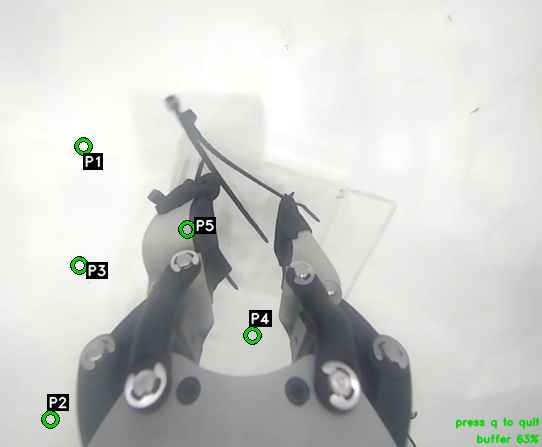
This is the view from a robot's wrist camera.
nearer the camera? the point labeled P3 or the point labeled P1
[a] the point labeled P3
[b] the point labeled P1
[b]
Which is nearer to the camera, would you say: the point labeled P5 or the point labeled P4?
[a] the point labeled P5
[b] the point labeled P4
[a]
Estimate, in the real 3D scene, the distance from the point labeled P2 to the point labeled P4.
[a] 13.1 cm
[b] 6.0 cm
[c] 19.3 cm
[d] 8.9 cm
[c]
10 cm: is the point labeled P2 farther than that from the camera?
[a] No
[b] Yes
[b]
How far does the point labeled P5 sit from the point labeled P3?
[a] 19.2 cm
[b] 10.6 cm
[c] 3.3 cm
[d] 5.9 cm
[b]
